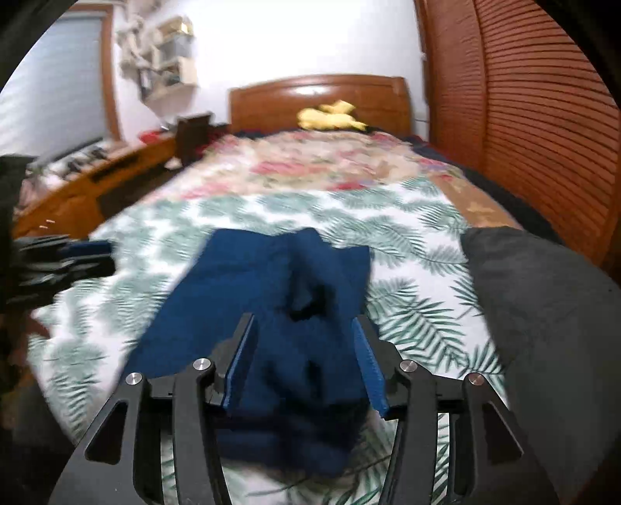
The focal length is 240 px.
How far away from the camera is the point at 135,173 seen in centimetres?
131.6

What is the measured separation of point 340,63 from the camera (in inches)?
55.98

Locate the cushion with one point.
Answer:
(544,311)

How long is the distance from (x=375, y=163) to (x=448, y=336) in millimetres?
785

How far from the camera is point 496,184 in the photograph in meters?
0.51

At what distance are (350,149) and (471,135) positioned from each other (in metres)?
0.66

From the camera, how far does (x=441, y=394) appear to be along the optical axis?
0.06 m

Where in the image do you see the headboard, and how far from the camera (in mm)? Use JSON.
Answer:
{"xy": [318, 101], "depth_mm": 1550}

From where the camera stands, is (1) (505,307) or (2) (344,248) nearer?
(1) (505,307)

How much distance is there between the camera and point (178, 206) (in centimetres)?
70.5

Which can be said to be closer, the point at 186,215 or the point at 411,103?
the point at 186,215

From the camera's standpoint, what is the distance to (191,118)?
1213mm

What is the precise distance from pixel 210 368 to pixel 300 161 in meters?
1.12

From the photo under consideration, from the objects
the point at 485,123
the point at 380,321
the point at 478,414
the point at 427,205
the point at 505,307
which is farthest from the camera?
the point at 485,123

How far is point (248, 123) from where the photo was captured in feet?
5.60

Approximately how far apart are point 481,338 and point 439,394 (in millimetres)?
213

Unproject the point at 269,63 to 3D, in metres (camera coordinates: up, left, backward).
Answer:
(1.611, 0.281, -1.489)

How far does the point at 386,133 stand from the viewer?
1430 mm

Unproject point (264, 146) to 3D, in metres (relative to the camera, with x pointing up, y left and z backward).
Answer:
(0.705, 0.247, -1.392)
